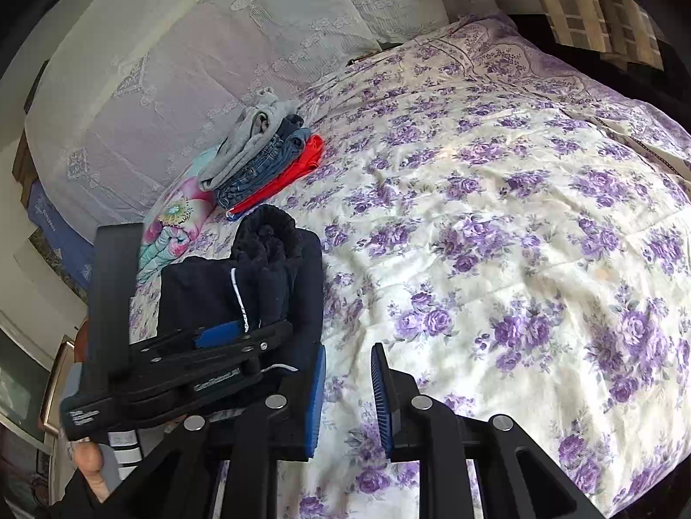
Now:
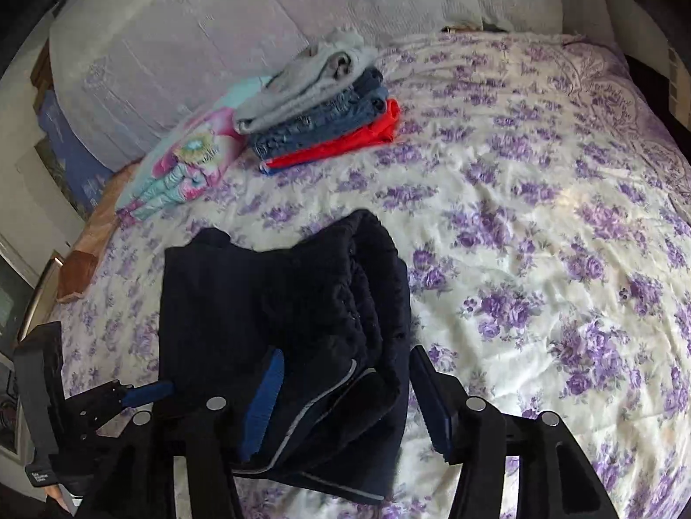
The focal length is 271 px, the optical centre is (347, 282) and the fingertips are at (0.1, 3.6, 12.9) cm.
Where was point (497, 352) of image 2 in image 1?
[381, 261]
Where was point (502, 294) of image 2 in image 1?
[385, 229]
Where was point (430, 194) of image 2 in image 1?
[337, 190]
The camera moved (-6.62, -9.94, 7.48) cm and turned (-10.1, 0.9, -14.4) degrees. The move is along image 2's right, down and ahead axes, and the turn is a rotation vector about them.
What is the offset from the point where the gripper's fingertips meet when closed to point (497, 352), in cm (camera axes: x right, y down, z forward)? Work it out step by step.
In image 1: (381, 261)
Lens distortion: too large to triangulate
Depth by eye ≈ 16.3 cm
Right of the camera ≈ 10.5 cm
Down from the camera ≈ 4.9 cm
Offset = (right, down, depth) - fingertips = (10.5, 4.9, 16.3) - (0.1, 3.6, 12.9) = (10.4, 1.3, 3.4) cm
If I closed now, would that point be between the fingertips? no
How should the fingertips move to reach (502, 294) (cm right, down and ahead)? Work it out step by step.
In image 1: (385, 229)
Lens distortion: noticeable, but triangulation still works here
With the camera's turn undone = (385, 229) rotated by (10.1, -0.9, 14.4) degrees = (401, 189)
Shift in y = 189 - 294 = -105 px
Pixels from centre = 189 - 282 = -93 px
Depth = (focal length * move down - pixels from centre * move ahead) / shift = (271 * (-9.94) - (-93) * 7.48) / (-105) = (-2693.74 - (-695.64)) / (-105) = -1998.1 / (-105) = 19.0 cm
Right of the camera ≈ 12.4 cm
Down from the camera ≈ 1.0 cm
Offset = (right, down, depth) - fingertips = (12.4, 1.0, 19.0) - (0.1, 3.6, 12.9) = (12.3, -2.6, 6.1) cm
If I closed now, would that point be between the fingertips? no
